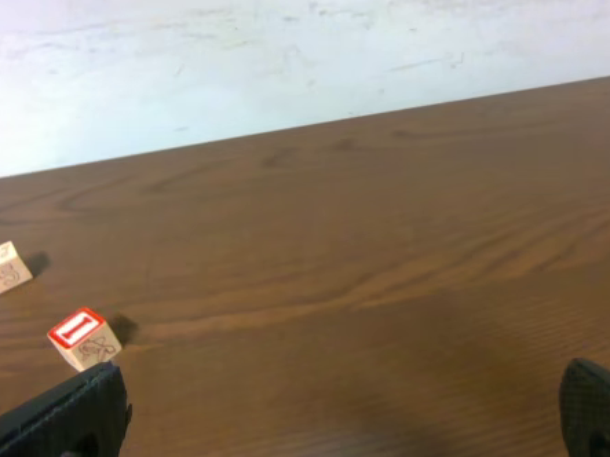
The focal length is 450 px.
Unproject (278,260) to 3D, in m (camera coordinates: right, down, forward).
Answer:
(-0.022, 0.028, 0.393)

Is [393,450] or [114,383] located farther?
[393,450]

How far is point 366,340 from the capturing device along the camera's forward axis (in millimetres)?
309

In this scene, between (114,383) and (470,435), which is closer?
(114,383)

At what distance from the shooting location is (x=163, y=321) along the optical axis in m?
0.356

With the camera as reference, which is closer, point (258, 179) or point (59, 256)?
point (59, 256)

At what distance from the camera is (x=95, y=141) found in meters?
0.632

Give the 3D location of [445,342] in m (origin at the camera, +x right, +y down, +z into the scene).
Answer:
(0.096, 0.077, 0.297)

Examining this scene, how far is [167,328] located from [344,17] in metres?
0.436

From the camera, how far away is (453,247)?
1.219ft

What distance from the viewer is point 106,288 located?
398mm

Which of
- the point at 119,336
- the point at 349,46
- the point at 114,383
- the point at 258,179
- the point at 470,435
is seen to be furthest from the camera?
the point at 349,46

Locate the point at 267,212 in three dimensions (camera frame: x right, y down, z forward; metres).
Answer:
(-0.037, -0.016, 0.457)

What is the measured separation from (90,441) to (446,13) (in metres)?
0.620

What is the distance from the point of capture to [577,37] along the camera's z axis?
59.5cm

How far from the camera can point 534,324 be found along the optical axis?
29.6 centimetres

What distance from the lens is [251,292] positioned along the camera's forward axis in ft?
1.201

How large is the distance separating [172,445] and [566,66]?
67.6 cm

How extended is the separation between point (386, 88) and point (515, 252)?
0.344m

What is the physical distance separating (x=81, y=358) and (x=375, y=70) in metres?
0.487

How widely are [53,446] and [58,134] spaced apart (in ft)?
2.096

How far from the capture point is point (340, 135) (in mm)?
577

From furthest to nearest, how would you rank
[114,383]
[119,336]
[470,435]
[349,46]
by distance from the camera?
[349,46] → [119,336] → [470,435] → [114,383]
